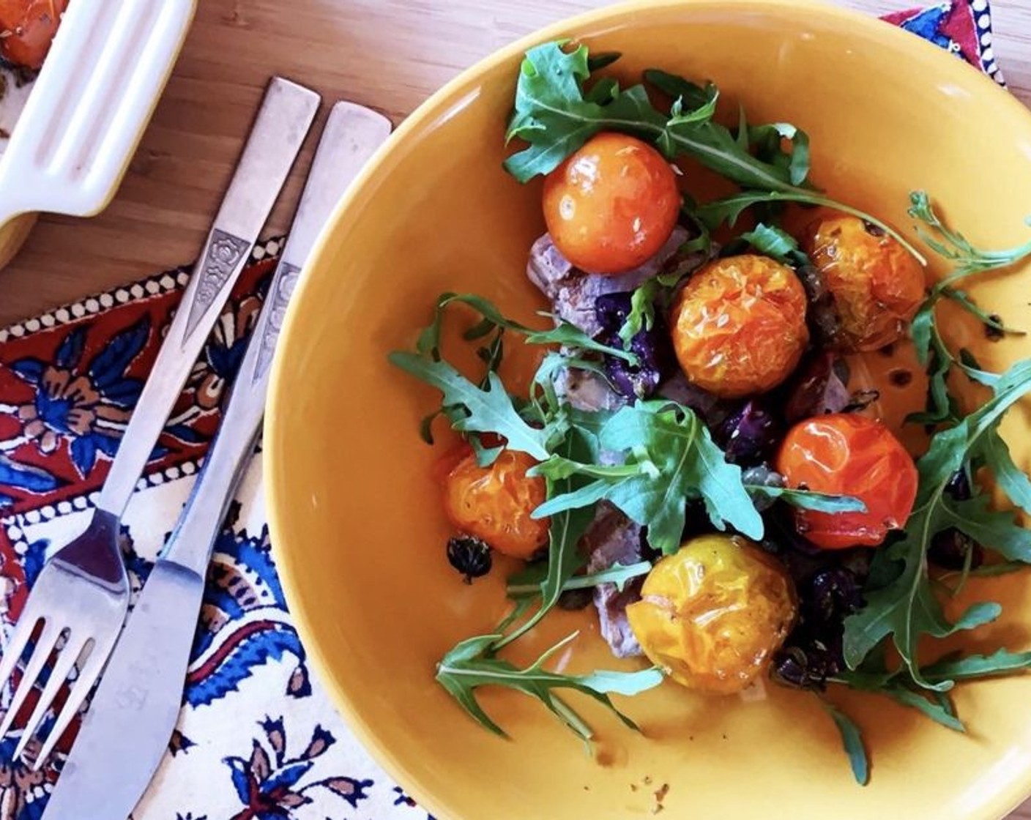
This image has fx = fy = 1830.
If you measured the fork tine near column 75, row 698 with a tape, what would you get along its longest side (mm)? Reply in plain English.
41 mm.

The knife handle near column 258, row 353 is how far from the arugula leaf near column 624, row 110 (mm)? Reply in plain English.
Estimated: 116 mm.

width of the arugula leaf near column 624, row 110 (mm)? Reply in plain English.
That'd be about 33 mm.

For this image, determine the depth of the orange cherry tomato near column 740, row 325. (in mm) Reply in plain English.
About 425 mm.

